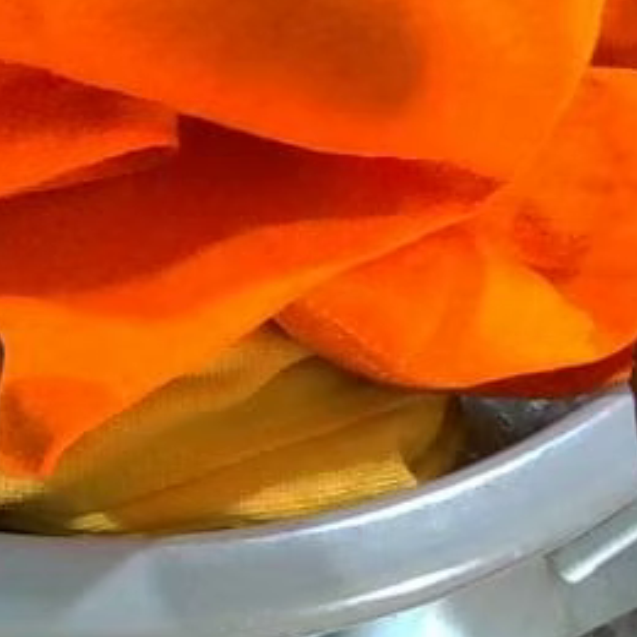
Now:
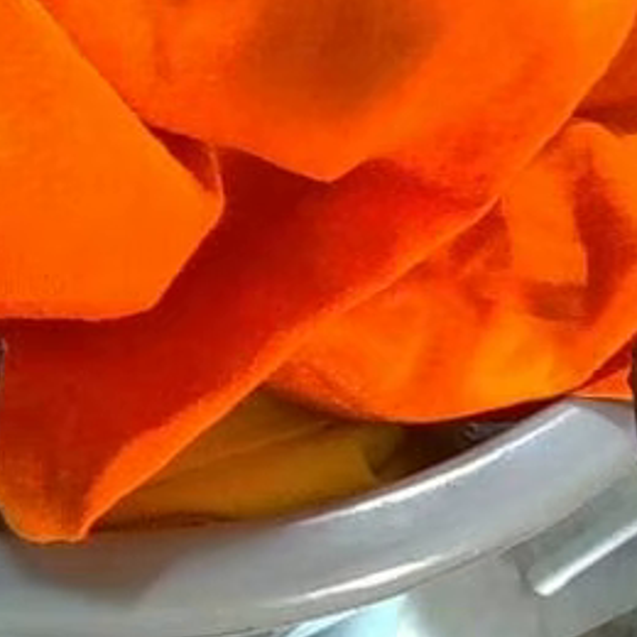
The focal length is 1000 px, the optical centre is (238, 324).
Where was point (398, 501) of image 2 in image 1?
[433, 503]
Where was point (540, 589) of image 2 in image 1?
[567, 576]
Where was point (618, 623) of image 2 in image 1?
out of view
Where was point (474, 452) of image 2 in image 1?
[513, 450]
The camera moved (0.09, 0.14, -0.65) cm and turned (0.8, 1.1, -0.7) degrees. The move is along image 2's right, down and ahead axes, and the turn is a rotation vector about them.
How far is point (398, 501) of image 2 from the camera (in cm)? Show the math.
In image 1: (433, 503)
Lens distortion: small
With the camera's turn undone = (433, 503) rotated by (-0.8, -1.1, 0.7) degrees = (411, 519)
Disparity in y = 519 - 501 = 18 px
Pixels from centre = 519 - 324 = 195 px
Depth = (focal length × move down - pixels from centre × move ahead) / disparity = (1000 × 0.14 - 195 × (-0.65)) / 18 = (140 - (-126.75)) / 18 = 266.75 / 18 = 14.8 cm
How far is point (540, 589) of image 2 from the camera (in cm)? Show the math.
In image 1: (567, 576)
Lens distortion: small
With the camera's turn undone = (567, 576) rotated by (-0.8, -1.1, 0.7) degrees = (544, 593)
Disparity in x = 544 - 540 = 4 px, too small to triangulate
Estimated depth ≈ 74.3 cm
